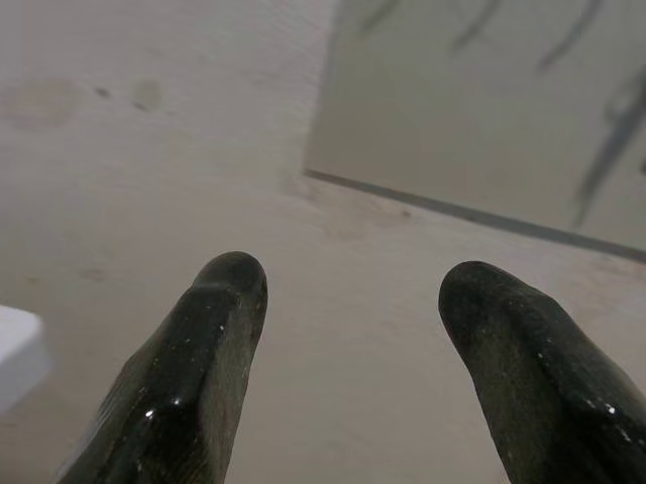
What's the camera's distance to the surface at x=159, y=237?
402 millimeters
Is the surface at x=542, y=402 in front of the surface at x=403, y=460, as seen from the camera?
yes
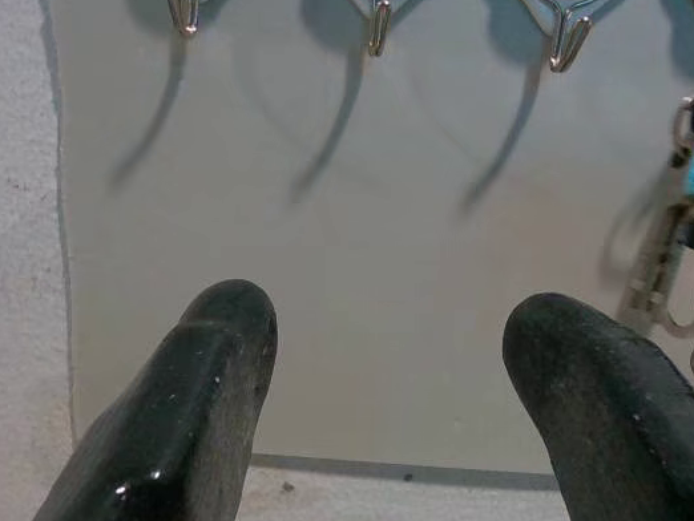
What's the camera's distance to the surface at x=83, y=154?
201 millimeters
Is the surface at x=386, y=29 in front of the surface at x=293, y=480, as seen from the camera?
yes
